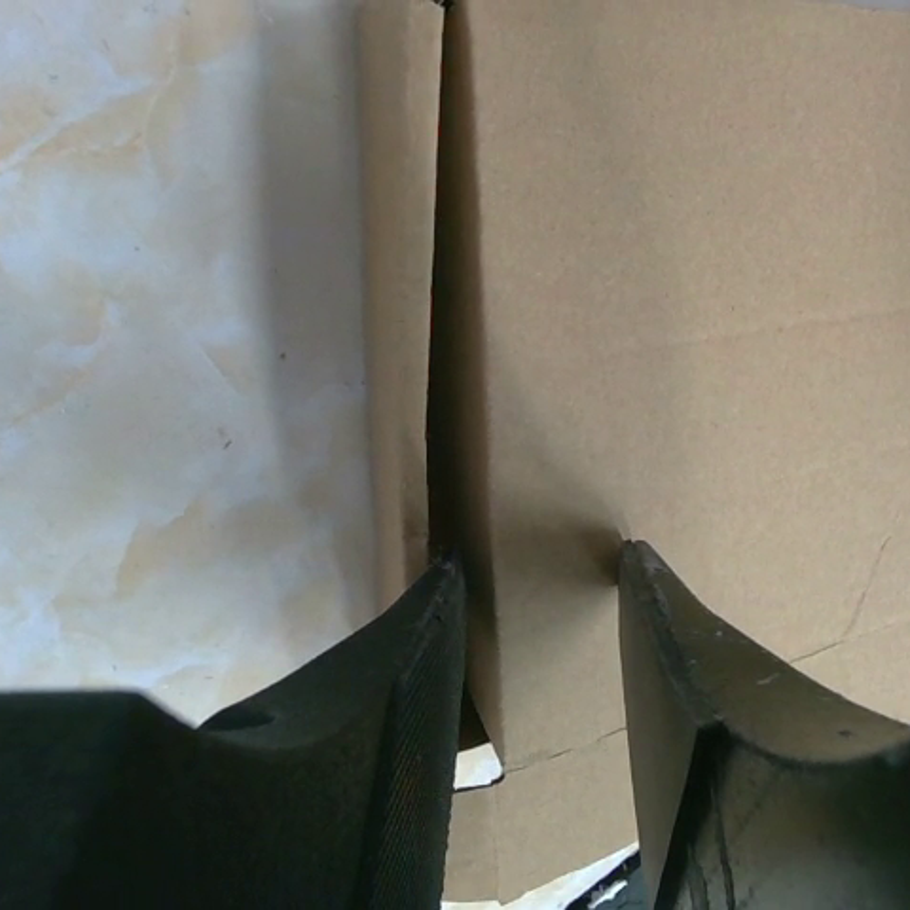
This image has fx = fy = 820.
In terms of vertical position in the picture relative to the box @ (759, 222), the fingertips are further down.
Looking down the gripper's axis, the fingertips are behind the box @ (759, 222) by 46 millimetres.
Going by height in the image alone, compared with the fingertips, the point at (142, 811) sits lower.
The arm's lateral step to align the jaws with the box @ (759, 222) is 38 millimetres right.
